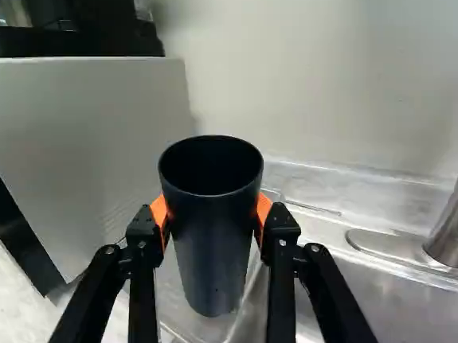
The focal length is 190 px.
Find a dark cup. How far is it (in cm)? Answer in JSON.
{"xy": [207, 260], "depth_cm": 12.5}
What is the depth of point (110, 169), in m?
0.300
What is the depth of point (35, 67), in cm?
20.5
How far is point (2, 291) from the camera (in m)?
0.283
